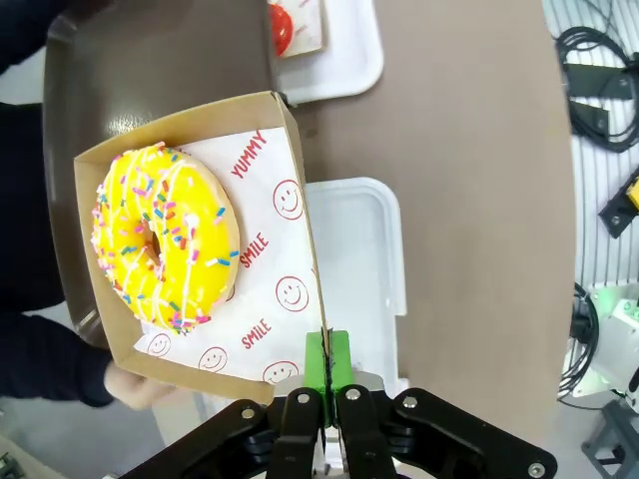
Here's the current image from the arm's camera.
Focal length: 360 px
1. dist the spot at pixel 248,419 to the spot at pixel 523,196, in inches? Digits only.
17.7
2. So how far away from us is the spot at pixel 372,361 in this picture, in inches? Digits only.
19.5
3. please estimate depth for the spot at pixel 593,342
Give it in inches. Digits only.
20.3
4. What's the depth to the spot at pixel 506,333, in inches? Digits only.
17.8
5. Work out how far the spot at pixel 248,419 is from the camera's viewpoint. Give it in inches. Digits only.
3.6
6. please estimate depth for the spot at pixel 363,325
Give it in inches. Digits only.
19.3
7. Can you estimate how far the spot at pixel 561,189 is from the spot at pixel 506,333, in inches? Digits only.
8.5
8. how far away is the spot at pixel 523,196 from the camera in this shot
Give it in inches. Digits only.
16.4
